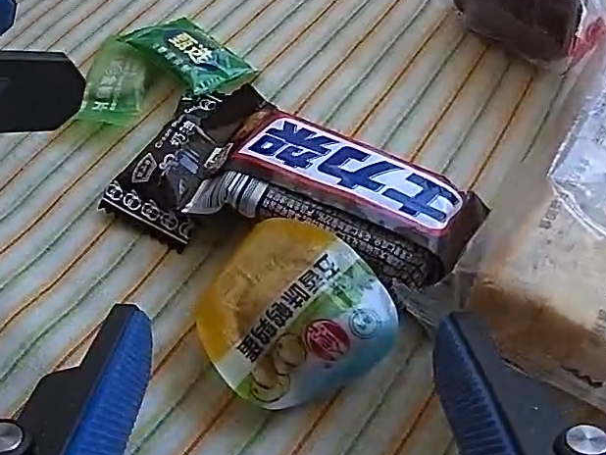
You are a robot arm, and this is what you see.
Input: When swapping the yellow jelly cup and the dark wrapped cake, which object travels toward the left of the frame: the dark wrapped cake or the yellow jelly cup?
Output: the dark wrapped cake
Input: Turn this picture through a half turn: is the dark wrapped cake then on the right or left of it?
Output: left
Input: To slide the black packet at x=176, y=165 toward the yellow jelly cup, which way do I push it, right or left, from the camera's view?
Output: right
